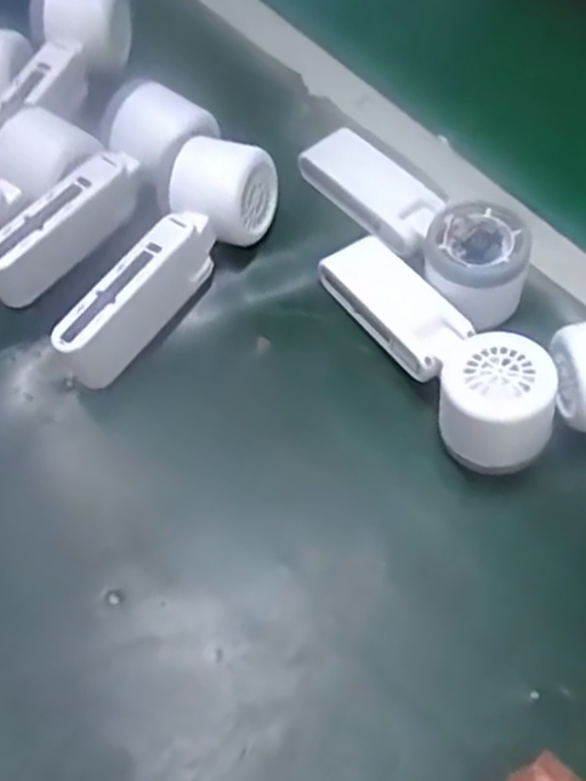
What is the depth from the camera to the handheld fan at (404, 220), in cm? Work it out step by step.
Opposite edges: (322, 138), (517, 306)
Physical size parallel to the image plane ≈ 15.4 cm
Size in pixels = √((517 − 322)² + (306 − 138)²) = 257 px
Focal length ≈ 810 px
Depth = focal length × physical size / size in pixels = 810 × 15.4 / 257 = 48.5 cm
